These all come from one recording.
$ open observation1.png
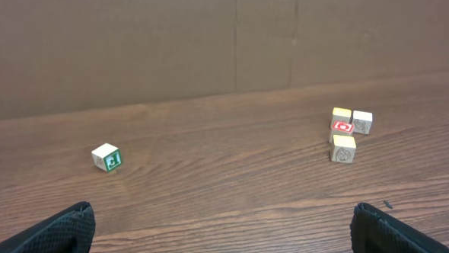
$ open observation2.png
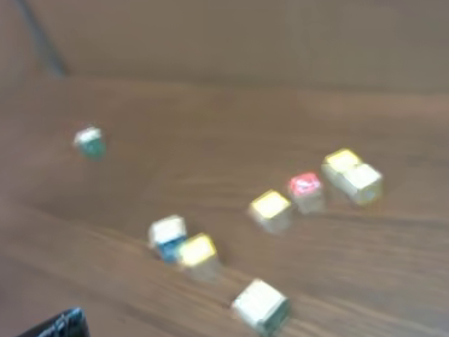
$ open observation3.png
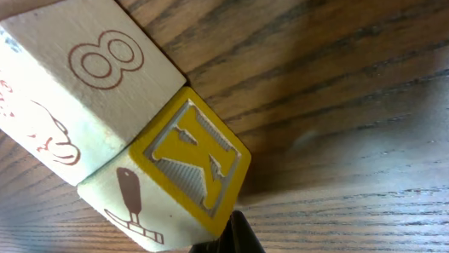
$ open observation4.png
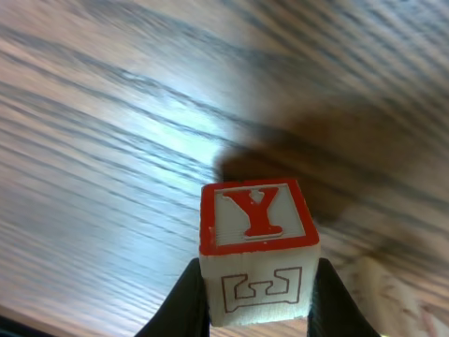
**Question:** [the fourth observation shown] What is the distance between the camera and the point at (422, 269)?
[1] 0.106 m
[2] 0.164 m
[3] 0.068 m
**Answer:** [1] 0.106 m

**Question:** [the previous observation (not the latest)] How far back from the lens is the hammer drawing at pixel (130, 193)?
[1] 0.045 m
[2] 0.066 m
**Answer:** [2] 0.066 m

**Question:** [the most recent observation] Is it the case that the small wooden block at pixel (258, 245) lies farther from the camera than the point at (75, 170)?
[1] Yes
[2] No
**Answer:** [2] No

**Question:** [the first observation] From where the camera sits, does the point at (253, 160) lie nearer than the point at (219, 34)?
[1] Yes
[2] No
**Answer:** [1] Yes

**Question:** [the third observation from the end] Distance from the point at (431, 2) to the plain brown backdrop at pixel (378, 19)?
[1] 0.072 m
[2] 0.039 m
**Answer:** [1] 0.072 m

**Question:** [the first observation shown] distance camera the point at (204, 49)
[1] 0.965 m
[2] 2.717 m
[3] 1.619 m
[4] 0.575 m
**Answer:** [4] 0.575 m

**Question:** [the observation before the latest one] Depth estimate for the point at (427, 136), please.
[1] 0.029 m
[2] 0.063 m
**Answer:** [2] 0.063 m

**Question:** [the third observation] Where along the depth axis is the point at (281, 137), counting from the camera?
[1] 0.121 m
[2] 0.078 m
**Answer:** [2] 0.078 m

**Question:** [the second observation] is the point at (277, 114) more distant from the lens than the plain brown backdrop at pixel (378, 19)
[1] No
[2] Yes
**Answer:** [2] Yes

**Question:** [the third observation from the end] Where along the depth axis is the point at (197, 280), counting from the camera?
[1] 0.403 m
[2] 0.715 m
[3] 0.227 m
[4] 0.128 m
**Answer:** [1] 0.403 m

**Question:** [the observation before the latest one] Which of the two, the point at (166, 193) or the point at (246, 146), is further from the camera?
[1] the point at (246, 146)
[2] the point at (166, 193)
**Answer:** [1] the point at (246, 146)

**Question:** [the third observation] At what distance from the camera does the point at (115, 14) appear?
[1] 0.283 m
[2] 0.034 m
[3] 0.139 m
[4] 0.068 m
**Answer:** [4] 0.068 m

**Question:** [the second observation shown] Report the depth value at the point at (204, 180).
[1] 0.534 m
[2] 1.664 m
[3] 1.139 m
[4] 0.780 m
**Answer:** [1] 0.534 m

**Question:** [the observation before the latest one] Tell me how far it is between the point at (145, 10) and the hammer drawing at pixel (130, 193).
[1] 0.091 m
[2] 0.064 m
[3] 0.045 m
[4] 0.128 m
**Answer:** [3] 0.045 m

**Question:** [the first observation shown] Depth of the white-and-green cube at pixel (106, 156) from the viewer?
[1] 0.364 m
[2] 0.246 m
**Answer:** [1] 0.364 m

